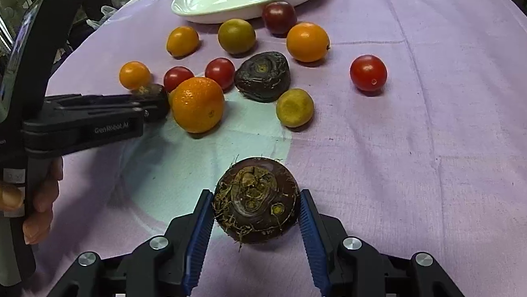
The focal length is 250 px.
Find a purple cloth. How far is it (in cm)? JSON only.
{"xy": [458, 165], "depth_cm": 12.2}
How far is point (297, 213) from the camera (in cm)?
11.0
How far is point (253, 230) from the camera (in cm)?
10.1
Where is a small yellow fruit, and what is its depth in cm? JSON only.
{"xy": [294, 108], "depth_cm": 16.5}
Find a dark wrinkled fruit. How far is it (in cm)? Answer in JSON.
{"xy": [256, 203], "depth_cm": 10.4}
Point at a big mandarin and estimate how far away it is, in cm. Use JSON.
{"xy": [198, 99], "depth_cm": 17.4}
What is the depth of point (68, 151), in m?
0.11
